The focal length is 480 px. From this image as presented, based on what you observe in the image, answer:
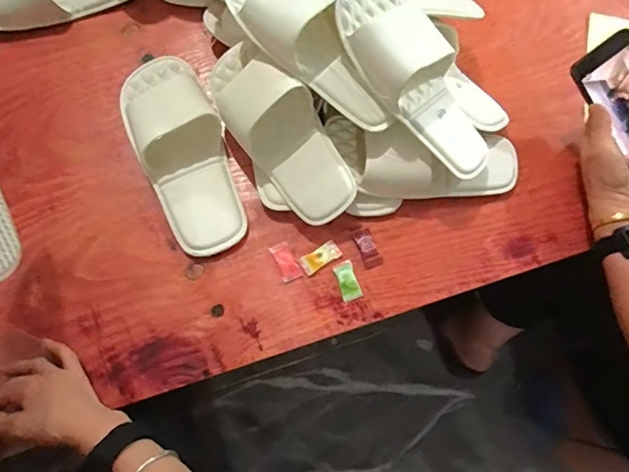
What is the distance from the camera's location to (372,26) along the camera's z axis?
1.544 feet

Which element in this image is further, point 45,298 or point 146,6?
point 146,6

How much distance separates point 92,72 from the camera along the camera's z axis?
61.0 centimetres

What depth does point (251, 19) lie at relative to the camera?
1.656 ft

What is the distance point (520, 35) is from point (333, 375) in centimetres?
68.5

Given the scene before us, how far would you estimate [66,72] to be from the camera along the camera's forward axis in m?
0.606

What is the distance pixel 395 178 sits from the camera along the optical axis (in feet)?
1.778

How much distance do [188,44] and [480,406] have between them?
2.765 feet

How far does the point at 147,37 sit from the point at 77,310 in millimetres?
360

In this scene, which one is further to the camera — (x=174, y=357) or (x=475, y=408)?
(x=475, y=408)

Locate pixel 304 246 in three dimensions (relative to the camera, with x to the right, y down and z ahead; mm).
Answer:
(-11, 12, 556)

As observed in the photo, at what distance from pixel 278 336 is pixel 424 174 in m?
0.243

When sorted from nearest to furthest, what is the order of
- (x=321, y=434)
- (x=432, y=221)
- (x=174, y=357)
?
1. (x=174, y=357)
2. (x=432, y=221)
3. (x=321, y=434)

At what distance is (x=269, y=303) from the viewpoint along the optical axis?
53.2cm

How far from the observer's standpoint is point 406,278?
546 mm

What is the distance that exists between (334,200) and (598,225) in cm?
29.0

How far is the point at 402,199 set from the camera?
560mm

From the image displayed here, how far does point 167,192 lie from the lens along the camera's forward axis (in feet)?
1.819

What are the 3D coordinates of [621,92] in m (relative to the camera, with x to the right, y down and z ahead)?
(0.339, -0.159, 0.542)

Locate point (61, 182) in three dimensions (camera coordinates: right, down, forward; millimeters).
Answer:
(-301, -63, 565)

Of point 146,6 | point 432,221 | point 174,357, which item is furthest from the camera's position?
point 146,6
